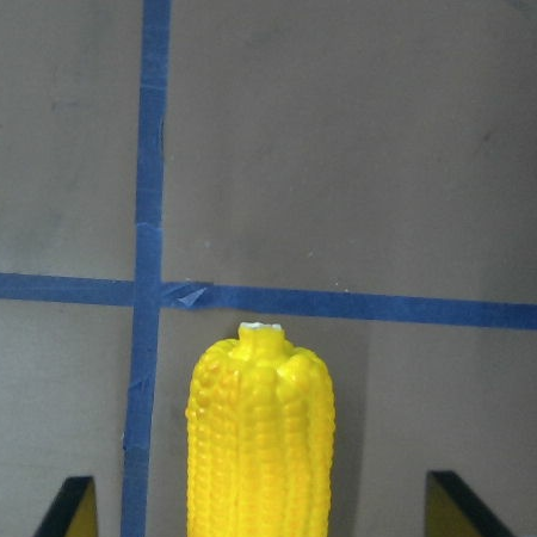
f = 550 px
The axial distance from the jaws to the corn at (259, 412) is 11 mm.
